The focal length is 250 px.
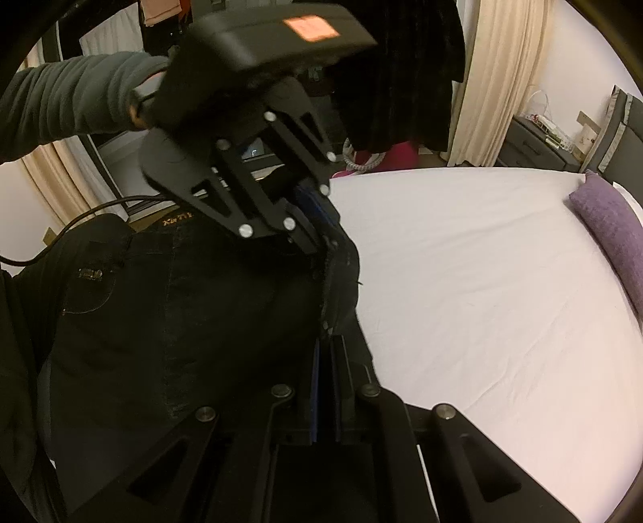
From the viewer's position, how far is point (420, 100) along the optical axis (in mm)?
694

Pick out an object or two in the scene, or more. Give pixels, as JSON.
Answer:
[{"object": "black pants", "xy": [181, 306]}]

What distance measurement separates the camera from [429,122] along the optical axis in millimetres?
794

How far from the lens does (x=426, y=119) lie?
2.559 feet

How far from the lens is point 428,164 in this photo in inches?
46.43

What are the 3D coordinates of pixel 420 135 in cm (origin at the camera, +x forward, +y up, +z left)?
(84.6, 59.9, -41.8)

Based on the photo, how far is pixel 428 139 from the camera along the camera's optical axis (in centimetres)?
87.5

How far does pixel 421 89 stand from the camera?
0.652 m

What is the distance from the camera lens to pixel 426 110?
740mm

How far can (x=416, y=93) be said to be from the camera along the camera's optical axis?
26.22 inches
